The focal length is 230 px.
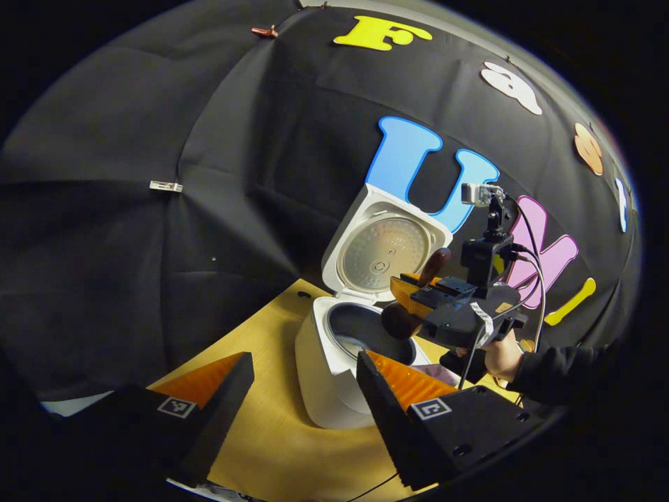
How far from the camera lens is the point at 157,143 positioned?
31.6 centimetres

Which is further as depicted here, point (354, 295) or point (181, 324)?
point (181, 324)

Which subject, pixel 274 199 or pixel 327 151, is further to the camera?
pixel 274 199

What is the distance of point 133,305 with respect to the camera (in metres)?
0.395

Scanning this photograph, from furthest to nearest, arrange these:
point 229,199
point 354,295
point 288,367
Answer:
point 229,199, point 354,295, point 288,367

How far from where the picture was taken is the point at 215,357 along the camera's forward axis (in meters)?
0.323

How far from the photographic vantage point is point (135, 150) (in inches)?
10.69

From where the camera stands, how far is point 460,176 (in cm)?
46.6

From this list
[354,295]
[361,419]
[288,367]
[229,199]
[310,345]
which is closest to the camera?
[361,419]

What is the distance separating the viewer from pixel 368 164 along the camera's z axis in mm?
510

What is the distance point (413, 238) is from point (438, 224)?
6.7 cm

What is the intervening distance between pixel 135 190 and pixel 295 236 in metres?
0.469

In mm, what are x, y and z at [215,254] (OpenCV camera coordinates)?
(-366, 12, 621)

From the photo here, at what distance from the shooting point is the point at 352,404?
20.6 cm

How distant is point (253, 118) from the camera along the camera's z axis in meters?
0.482

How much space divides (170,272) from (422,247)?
664 millimetres

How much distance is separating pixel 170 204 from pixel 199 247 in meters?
0.182

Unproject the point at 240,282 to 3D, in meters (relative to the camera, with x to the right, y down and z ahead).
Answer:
(-0.321, 0.122, 0.713)

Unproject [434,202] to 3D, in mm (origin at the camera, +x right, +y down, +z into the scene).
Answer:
(255, -138, 513)

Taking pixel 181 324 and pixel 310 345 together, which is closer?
pixel 310 345

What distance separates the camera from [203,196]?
1.662 feet

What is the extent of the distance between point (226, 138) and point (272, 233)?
353mm

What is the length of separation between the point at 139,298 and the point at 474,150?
97.5 cm
